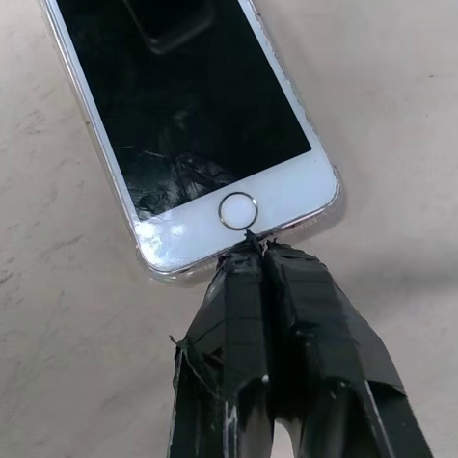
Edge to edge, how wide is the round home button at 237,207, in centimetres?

I'd say 1.1 cm.

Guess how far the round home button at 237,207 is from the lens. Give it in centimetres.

About 10.5 cm from the camera.

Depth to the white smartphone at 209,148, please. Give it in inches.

Roughly 4.2 in.

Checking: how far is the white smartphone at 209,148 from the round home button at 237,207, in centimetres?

1.9 cm

